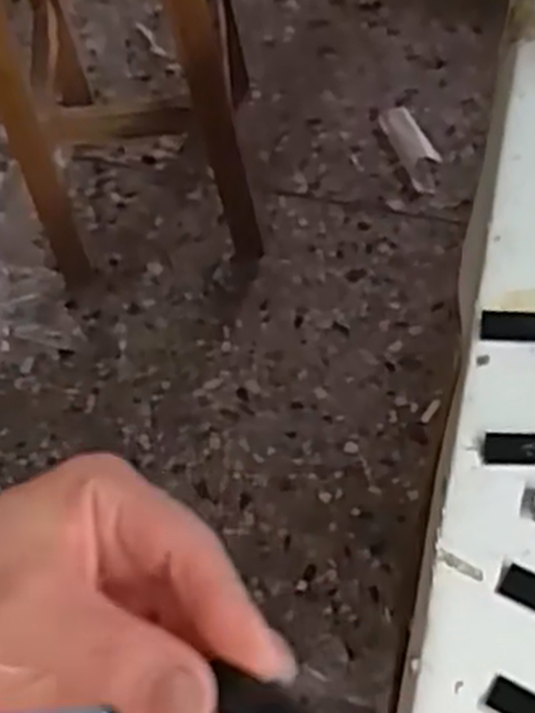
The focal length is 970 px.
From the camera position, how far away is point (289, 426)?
119.4 centimetres

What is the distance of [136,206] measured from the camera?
1430mm

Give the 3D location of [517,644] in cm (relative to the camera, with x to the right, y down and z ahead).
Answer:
(9.1, 10.5, 33.9)

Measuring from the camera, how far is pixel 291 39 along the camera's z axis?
1.56m

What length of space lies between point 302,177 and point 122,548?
1189 millimetres

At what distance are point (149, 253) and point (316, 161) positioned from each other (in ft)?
0.90

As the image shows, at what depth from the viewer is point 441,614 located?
1.143 feet

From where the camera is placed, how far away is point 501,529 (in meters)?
0.36

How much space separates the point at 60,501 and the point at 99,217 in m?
1.20

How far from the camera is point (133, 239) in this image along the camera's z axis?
1.41 metres

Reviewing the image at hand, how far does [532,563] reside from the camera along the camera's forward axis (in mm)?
357

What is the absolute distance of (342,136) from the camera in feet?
4.80

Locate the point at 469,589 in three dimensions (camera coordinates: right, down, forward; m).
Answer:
(0.076, 0.087, 0.354)

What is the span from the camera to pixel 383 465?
3.805 ft

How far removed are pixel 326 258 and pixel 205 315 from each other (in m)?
0.19

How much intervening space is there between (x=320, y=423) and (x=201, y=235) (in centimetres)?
35.5

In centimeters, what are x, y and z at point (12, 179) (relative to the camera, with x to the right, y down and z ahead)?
(-34.2, -23.4, 142.1)
